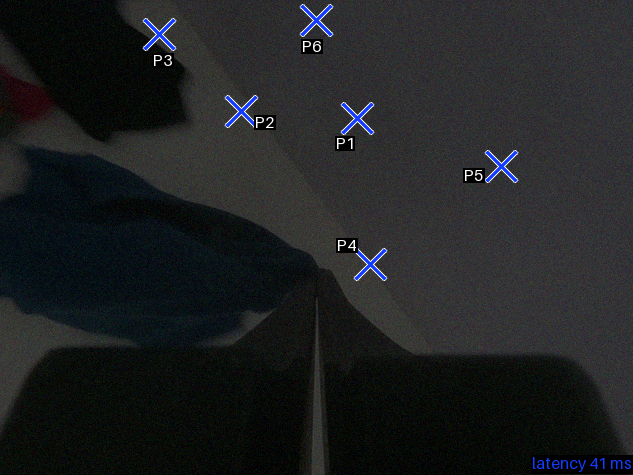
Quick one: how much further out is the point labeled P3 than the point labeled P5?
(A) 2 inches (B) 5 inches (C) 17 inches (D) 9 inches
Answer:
(D)
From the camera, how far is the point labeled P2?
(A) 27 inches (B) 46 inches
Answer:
(A)
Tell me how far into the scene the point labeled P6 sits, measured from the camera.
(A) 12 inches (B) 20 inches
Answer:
(B)
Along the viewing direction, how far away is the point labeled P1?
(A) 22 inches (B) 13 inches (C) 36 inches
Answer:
(A)
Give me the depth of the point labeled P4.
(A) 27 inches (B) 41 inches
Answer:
(A)
